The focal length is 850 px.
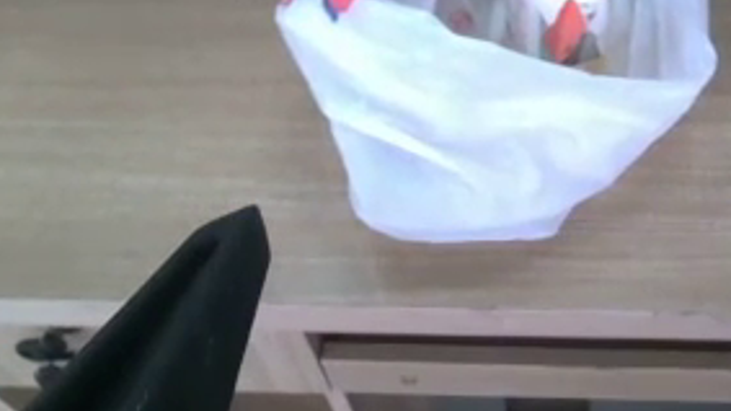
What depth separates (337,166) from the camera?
53.2 centimetres

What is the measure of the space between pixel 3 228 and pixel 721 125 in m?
0.429

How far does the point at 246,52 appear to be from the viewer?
1.977 ft

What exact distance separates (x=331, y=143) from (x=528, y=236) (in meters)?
0.146

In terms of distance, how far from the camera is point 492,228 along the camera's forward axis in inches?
17.54

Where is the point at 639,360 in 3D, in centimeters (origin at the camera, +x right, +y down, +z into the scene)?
(16.6, 9.5, 50.6)

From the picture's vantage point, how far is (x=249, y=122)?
0.563 meters

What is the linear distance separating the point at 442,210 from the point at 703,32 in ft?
0.618

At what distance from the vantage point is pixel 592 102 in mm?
426

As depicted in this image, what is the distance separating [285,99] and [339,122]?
13.1 centimetres

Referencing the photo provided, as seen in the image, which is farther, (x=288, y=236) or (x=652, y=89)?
(x=288, y=236)

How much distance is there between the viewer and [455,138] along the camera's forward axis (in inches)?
17.06

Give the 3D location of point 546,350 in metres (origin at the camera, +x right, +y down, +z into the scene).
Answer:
(0.110, 0.089, 0.514)

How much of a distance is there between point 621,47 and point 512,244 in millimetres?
153

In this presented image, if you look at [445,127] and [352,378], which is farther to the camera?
[352,378]

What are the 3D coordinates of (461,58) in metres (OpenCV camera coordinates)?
(0.046, -0.069, 0.412)

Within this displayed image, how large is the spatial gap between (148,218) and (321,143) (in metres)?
0.109

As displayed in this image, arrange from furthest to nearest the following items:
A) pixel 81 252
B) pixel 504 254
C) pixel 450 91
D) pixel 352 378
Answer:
1. pixel 352 378
2. pixel 81 252
3. pixel 504 254
4. pixel 450 91

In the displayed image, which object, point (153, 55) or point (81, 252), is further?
point (153, 55)

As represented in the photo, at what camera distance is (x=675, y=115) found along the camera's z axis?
1.473 feet

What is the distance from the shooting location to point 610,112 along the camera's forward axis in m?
0.433

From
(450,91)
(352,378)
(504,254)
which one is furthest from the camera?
(352,378)

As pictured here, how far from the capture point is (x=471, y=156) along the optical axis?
1.427 feet
